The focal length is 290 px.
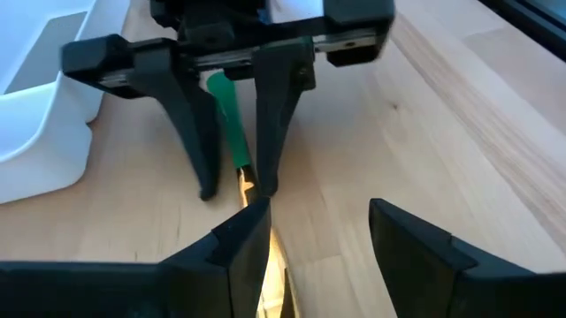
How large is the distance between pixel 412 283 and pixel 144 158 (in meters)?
0.183

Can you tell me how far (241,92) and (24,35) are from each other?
0.890 feet

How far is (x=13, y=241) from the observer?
0.566 feet

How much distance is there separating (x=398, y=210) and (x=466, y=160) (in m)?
0.101

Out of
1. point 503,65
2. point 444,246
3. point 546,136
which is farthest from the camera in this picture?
point 503,65

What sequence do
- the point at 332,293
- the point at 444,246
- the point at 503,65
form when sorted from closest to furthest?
the point at 444,246 → the point at 332,293 → the point at 503,65

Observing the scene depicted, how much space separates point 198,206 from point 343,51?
12.5cm

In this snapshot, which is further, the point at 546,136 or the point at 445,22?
the point at 445,22

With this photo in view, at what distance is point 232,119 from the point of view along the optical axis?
20.2cm

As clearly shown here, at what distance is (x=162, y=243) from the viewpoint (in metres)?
0.158

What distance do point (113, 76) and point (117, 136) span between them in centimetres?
6.7

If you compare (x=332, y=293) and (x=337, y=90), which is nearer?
(x=332, y=293)

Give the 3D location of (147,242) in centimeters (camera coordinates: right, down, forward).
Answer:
(-7.8, 4.5, 16.0)

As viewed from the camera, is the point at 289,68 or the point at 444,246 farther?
the point at 289,68

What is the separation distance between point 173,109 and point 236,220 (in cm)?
9.5

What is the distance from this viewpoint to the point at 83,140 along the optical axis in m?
0.190

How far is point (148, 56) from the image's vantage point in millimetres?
149

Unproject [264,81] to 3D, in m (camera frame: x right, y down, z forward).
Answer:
(-0.010, -0.040, 0.140)

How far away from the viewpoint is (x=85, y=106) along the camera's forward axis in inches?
7.95

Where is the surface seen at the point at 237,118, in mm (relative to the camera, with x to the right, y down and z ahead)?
(-34, -31, 203)

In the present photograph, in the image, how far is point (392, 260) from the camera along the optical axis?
84 mm

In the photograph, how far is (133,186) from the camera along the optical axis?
18.5cm

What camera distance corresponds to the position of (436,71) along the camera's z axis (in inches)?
8.28
